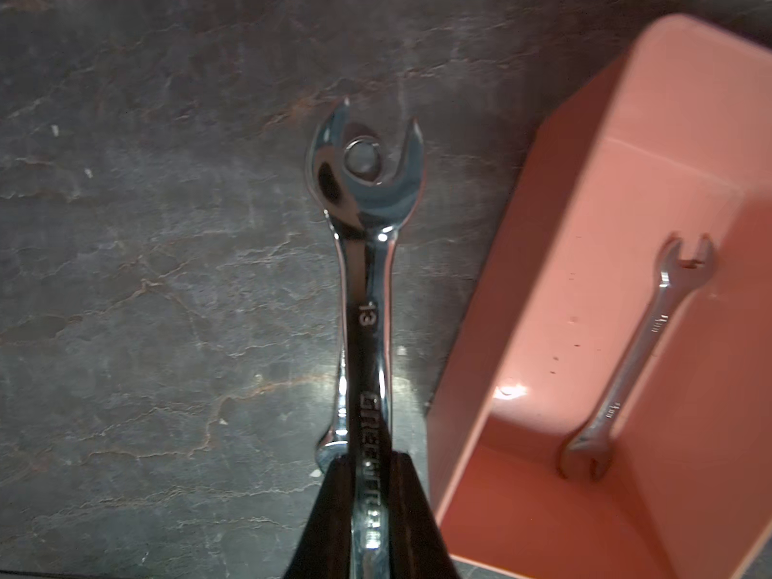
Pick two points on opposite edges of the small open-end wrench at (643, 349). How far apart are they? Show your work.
True span ≈ 15.9 cm
Opposite edges: (580, 477), (687, 260)
Span in the image = √((687 - 580)² + (477 - 260)²) = 242 px
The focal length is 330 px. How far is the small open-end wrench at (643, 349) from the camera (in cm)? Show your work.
Depth = focal length · true span / span in the image = 330 · 15.9 / 242 = 21.7 cm
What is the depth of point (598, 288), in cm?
21.3
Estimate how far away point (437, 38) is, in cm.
18.8
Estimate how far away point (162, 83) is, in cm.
19.7
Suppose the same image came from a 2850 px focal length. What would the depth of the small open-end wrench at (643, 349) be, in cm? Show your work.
Depth = focal length · true span / span in the image = 2850 · 15.9 / 242 = 187.3 cm
